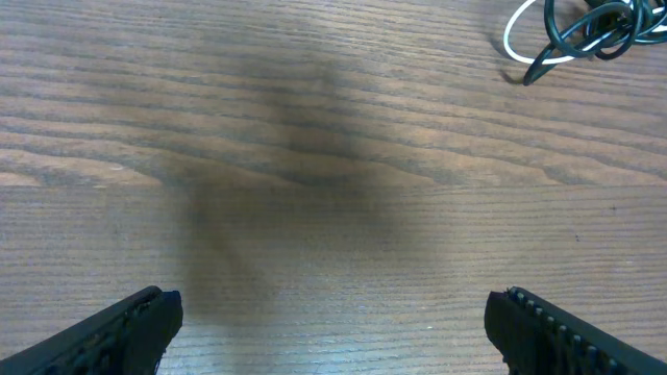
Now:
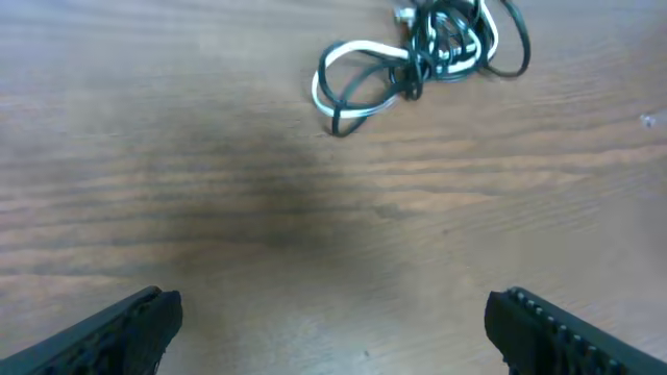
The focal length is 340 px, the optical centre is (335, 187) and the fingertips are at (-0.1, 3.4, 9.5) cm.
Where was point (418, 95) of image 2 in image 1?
[618, 53]
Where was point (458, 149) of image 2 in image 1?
[637, 123]
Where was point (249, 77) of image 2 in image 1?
[429, 3]
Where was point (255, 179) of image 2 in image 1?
[426, 110]
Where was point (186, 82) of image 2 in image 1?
out of view
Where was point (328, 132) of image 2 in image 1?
[506, 77]
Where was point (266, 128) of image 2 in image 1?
[441, 61]
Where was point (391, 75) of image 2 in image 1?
[586, 26]
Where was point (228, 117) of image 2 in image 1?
[404, 41]
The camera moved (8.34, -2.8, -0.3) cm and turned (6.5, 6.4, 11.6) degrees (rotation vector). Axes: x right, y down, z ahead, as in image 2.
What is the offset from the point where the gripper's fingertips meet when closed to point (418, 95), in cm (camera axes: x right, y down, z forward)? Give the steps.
In image 1: (618, 53)
Lens distortion: small
With the camera's turn undone = (618, 53) rotated by (-6.5, -6.4, -11.6) degrees = (525, 60)
Parallax in x = 525 - 418 = 107 px
Pixels from centre = 525 - 335 = 190 px
Depth = (focal length * move right - pixels from centre * move ahead) / parallax = (340 * 8.34 - 190 * (-0.3)) / 107 = (2835.6 - (-57)) / 107 = 2892.6 / 107 = 27.0 cm
Right of the camera = (x - centre x) * depth / focal length = (418 - 335) * 27.0 / 340 = 6.6 cm
Down from the camera = (y - centre y) * depth / focal length = (95 - 187) * 27.0 / 340 = -7.3 cm
Offset = (right, down, depth) - fingertips = (6.6, -7.3, 27.0) - (-0.1, 3.4, 9.5) = (6.7, -10.7, 17.5) cm
Between the fingers? no
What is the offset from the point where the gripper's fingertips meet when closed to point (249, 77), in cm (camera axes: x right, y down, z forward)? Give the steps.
In image 1: (429, 3)
Lens distortion: small
With the camera's turn undone = (429, 3) rotated by (-6.5, -6.4, -11.6) degrees = (353, 43)
Parallax in x = 353 - 249 = 104 px
Pixels from centre = 353 - 335 = 18 px
Depth = (focal length * move right - pixels from centre * move ahead) / parallax = (340 * 8.34 - 18 * (-0.3)) / 104 = (2835.6 - (-5.4)) / 104 = 2841 / 104 = 27.3 cm
Right of the camera ~ -7.0 cm
Down from the camera ~ -9.0 cm
Offset = (right, down, depth) - fingertips = (-7.0, -9.0, 27.3) - (-0.1, 3.4, 9.5) = (-6.9, -12.4, 17.8) cm
Between the fingers? no
